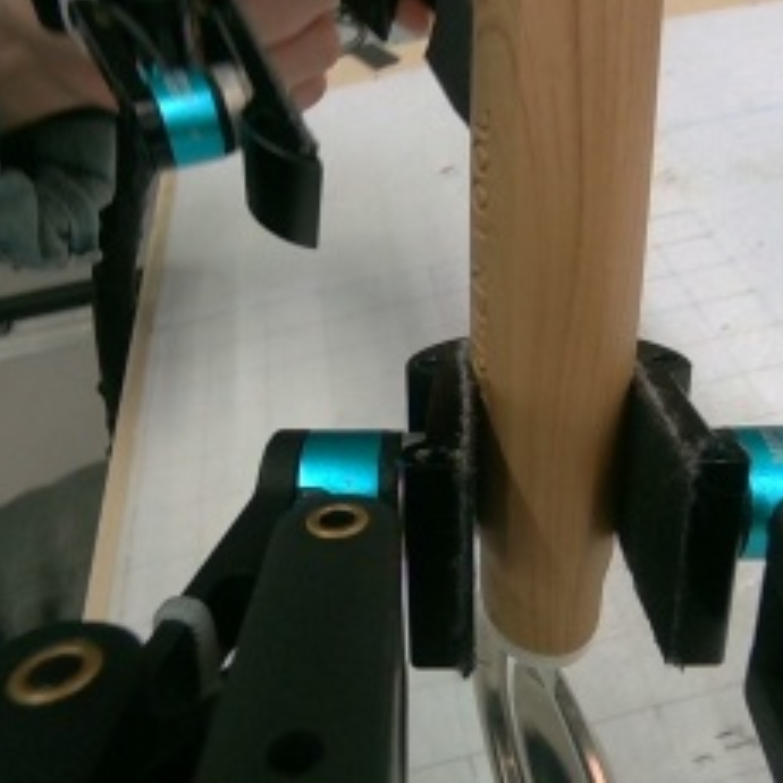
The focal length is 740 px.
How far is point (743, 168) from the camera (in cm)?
34.8
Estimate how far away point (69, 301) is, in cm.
142.8
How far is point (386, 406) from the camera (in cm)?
26.8
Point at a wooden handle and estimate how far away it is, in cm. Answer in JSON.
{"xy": [570, 18], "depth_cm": 7.3}
